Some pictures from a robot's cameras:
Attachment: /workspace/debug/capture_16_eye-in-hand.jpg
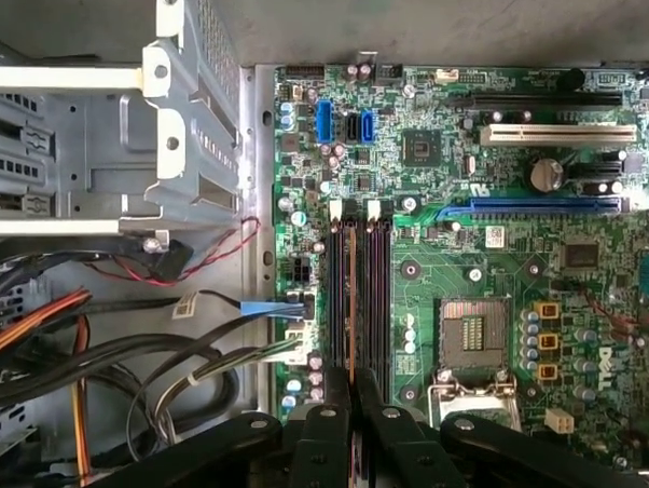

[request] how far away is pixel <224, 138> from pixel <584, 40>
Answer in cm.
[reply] 19.6
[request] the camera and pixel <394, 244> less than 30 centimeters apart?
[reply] Yes.
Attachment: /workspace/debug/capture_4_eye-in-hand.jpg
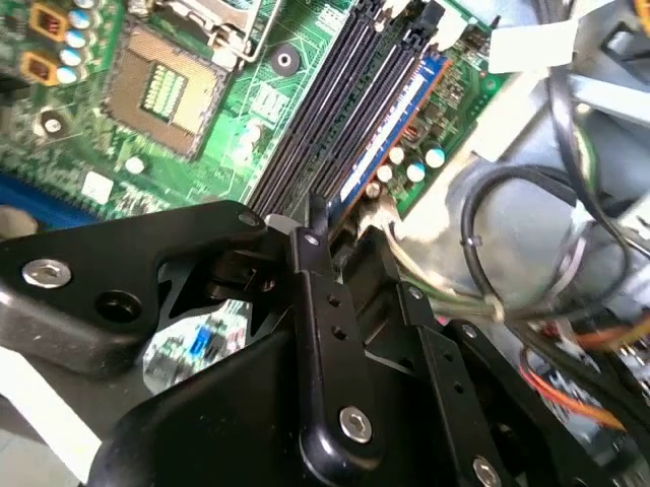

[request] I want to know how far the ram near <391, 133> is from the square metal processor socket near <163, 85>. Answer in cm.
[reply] 9.6
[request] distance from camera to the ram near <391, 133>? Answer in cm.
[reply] 14.5
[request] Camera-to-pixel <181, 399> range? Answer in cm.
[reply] 6.0
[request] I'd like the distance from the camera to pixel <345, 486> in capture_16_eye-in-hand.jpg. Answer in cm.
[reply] 7.7
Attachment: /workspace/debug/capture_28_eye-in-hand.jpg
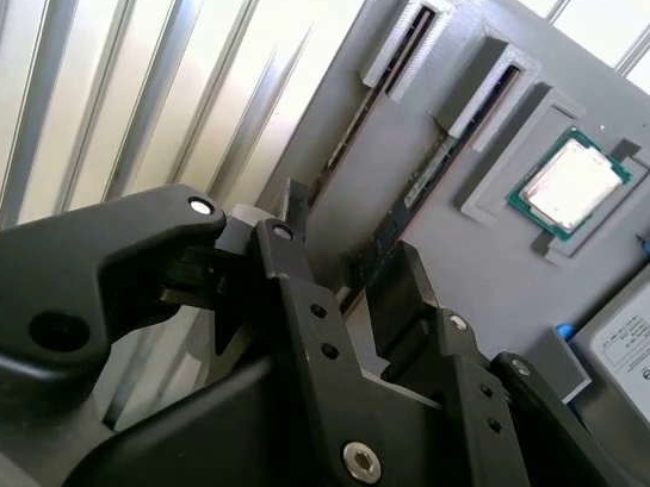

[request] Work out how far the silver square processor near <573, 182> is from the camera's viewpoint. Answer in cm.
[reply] 19.0
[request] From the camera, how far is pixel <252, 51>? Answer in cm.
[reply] 18.0
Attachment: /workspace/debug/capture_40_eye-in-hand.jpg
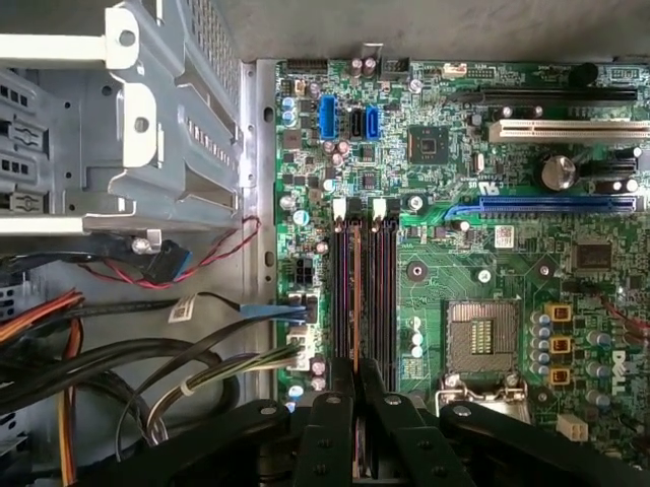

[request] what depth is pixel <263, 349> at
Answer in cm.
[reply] 23.6
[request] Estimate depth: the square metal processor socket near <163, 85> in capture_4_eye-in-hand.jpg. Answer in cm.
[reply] 16.5
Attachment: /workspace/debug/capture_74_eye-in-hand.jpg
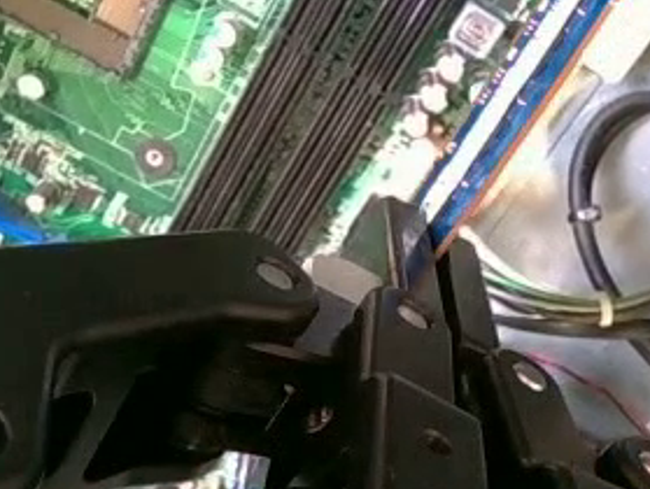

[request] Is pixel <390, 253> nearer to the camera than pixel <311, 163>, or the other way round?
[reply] pixel <390, 253>
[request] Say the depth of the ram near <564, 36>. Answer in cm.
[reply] 14.6
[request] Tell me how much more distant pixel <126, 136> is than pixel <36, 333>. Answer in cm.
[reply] 18.6
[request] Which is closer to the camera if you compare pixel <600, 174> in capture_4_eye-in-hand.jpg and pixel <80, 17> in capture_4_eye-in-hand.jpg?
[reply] pixel <80, 17> in capture_4_eye-in-hand.jpg
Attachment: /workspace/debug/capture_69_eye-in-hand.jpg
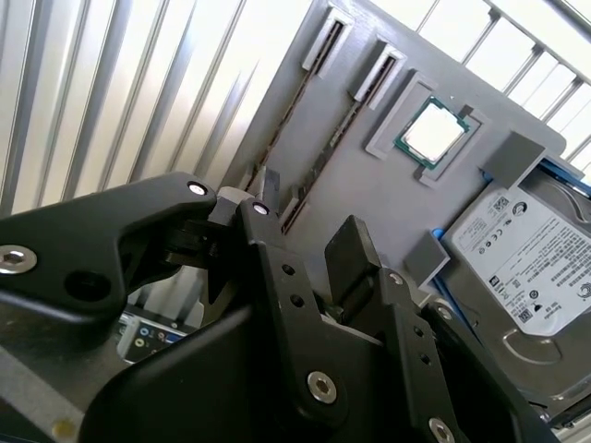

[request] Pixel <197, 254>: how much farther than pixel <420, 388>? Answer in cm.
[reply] 3.5
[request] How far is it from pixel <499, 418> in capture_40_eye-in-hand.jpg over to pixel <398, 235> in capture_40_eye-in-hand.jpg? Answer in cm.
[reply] 13.5
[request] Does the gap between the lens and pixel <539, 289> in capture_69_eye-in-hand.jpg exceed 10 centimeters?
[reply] Yes.
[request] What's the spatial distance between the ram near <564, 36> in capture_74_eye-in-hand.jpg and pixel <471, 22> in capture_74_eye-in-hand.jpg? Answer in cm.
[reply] 9.7
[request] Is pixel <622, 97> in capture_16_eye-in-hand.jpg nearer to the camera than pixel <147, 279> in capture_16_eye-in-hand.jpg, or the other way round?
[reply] pixel <147, 279> in capture_16_eye-in-hand.jpg
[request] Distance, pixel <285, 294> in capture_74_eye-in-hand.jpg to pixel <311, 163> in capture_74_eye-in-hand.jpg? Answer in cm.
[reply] 15.2
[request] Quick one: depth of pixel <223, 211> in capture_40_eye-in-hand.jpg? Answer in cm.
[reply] 18.2
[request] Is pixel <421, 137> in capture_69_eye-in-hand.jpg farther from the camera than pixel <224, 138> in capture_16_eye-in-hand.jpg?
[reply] Yes.
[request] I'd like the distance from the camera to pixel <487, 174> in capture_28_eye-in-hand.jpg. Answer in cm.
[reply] 19.0
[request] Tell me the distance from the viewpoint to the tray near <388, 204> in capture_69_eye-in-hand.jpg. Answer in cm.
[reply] 27.9
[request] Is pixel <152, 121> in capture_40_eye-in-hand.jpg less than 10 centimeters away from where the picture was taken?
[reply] Yes.
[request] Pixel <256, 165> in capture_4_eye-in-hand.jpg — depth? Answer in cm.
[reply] 18.2
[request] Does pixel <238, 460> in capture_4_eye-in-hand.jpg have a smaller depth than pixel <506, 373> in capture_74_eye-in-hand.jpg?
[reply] Yes.
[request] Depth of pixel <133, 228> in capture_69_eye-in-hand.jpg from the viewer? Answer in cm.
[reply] 7.9
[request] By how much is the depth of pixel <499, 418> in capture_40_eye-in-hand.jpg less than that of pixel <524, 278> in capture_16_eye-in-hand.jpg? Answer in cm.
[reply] 15.5
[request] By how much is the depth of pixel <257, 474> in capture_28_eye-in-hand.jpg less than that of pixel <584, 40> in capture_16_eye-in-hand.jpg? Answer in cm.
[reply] 16.6
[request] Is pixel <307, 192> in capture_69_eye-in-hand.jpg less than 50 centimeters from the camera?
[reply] Yes.
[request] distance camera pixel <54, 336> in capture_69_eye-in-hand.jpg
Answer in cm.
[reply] 5.7
